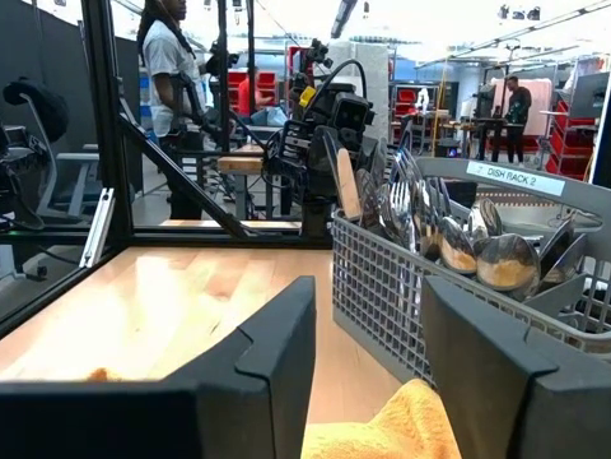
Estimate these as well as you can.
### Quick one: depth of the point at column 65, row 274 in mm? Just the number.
695

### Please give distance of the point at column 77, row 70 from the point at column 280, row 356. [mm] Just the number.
4154

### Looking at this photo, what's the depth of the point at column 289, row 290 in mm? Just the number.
95

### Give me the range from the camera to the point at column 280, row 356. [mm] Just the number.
65

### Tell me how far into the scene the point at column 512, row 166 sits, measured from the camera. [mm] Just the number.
359

